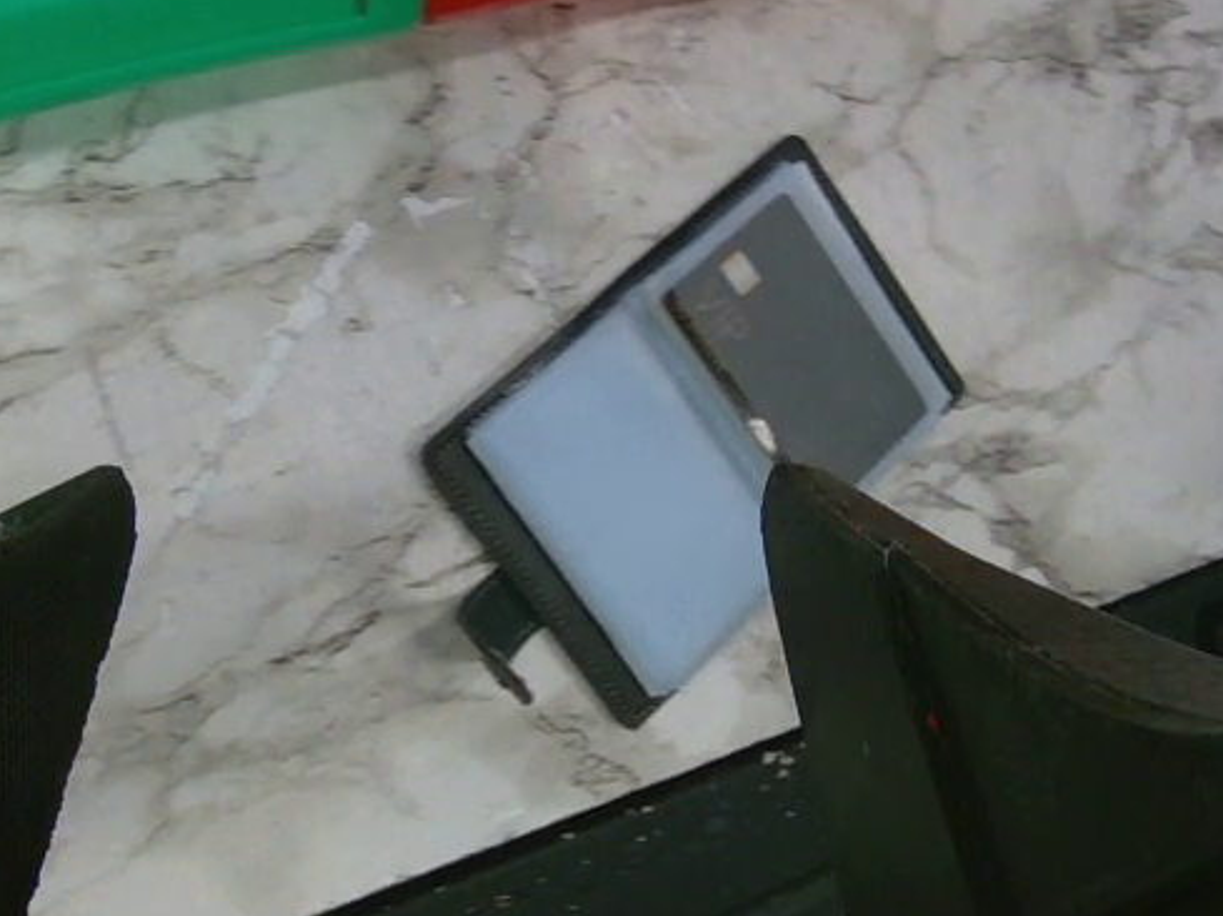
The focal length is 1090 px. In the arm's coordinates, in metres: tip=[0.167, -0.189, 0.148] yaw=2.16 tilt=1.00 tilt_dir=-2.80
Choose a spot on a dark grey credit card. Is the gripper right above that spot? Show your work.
Dark grey credit card: pixel (766, 309)
Where the gripper would land: (273, 467)
Offset right in the picture ≈ 0.142 m
Offset up in the picture ≈ 0.045 m
Picture right, in the arm's axes = (cos(yaw), sin(yaw)) = (cos(2.16), sin(2.16)) = (-0.556, 0.831)
Picture up, in the arm's axes = (-sin(yaw), cos(yaw)) = (-0.831, -0.556)
Move = offset right × picture right + offset up × picture up = 0.142 × (-0.556, 0.831) + 0.045 × (-0.831, -0.556) = (-0.116, 0.093) m
Goal = tip + move = (0.167, -0.189) + (-0.116, 0.093) = (0.051, -0.096) m
Distance to move = √((-0.116)² + 0.093²) = 0.149 m
Lined up (within 0.02 m)? 0.149 ≥ 0.02, so no
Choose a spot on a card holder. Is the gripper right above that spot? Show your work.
Card holder: pixel (523, 601)
Where the gripper would land: (273, 467)
Offset right in the picture ≈ 0.068 m
Offset up in the picture ≈ -0.038 m
Picture right, in the arm's axes = (cos(yaw), sin(yaw)) = (cos(2.16), sin(2.16)) = (-0.556, 0.831)
Picture up, in the arm's axes = (-sin(yaw), cos(yaw)) = (-0.831, -0.556)
Move = offset right × picture right + offset up × picture up = 0.068 × (-0.556, 0.831) + (-0.038) × (-0.831, -0.556) = (-0.006, 0.078) m
Goal = tip + move = (0.167, -0.189) + (-0.006, 0.078) = (0.161, -0.111) m
Distance to move = √((-0.006)² + 0.078²) = 0.078 m
Lined up (within 0.02 m)? 0.078 ≥ 0.02, so no
